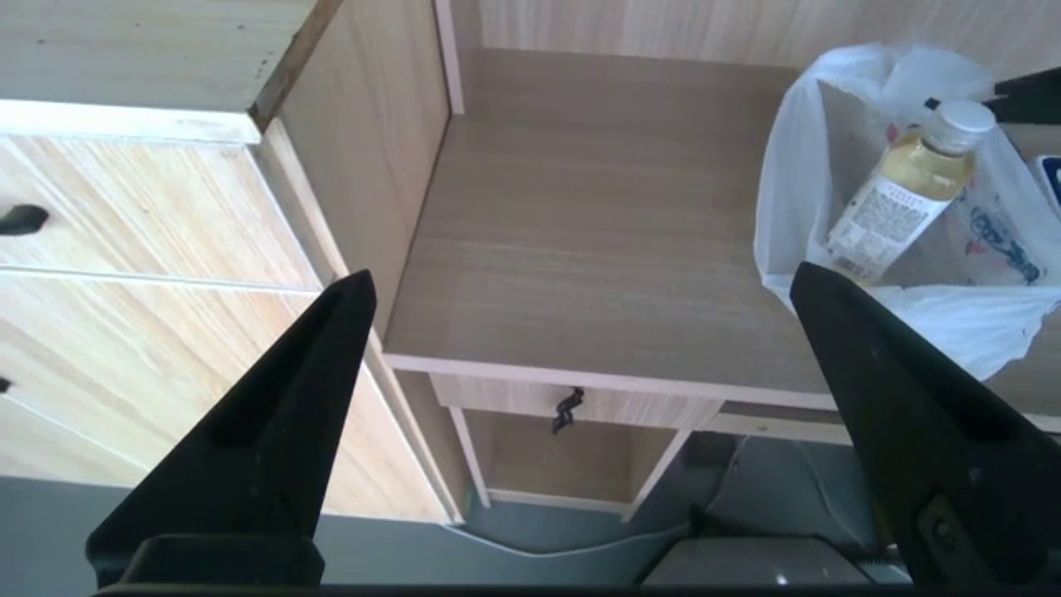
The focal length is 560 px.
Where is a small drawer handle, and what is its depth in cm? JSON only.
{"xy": [566, 417], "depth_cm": 50.3}
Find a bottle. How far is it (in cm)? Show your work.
Position in the image: (922, 173)
Opposite edges: (881, 162), (940, 213)
Size in pixels = √((940 − 881)² + (213 − 162)²) = 78 px
Real size ≈ 5.7 cm
Distance = focal length × real size / size in pixels = 560 × 5.7 / 78 = 40.9 cm
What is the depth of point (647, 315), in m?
0.489
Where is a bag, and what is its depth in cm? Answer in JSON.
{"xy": [1000, 299], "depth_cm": 38.4}
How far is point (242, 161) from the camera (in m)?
0.276
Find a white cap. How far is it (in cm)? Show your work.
Position in the image: (959, 125)
Opposite edges: (937, 106), (977, 144)
Size in pixels = √((977 − 937)² + (144 − 106)²) = 55 px
Real size ≈ 3.7 cm
Distance = focal length × real size / size in pixels = 560 × 3.7 / 55 = 37.7 cm
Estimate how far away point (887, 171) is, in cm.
41.9
